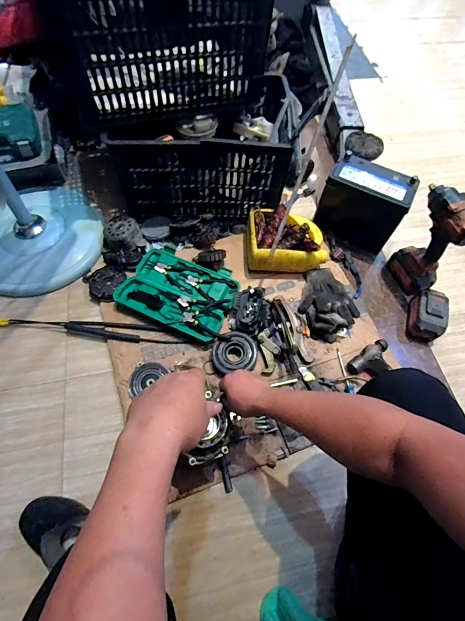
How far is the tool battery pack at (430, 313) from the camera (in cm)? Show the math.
Edge pixels: (426, 289), (426, 343)
Actual size ~ 14.5 cm
Size in the image = 343 - 289 = 54 px
Focal length ~ 330 px
Depth = focal length * actual size / size in the image = 330 * 14.5 / 54 = 88.6 cm
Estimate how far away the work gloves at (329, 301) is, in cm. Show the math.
Edge pixels: (306, 272), (340, 333)
Actual size ~ 18.8 cm
Size in the image = sqrt((340 - 306)**2 + (333 - 272)**2) = 70 px
Depth = focal length * actual size / size in the image = 330 * 18.8 / 70 = 88.6 cm
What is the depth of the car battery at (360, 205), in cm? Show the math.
Edge pixels: (380, 165), (349, 245)
Actual size ~ 25.4 cm
Size in the image = sqrt((380 - 349)**2 + (245 - 165)**2) = 86 px
Depth = focal length * actual size / size in the image = 330 * 25.4 / 86 = 97.5 cm
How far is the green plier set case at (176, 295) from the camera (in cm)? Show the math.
Edge pixels: (123, 282), (222, 328)
Actual size ~ 29.7 cm
Size in the image = sqrt((222 - 123)**2 + (328 - 282)**2) = 109 px
Depth = focal length * actual size / size in the image = 330 * 29.7 / 109 = 89.9 cm
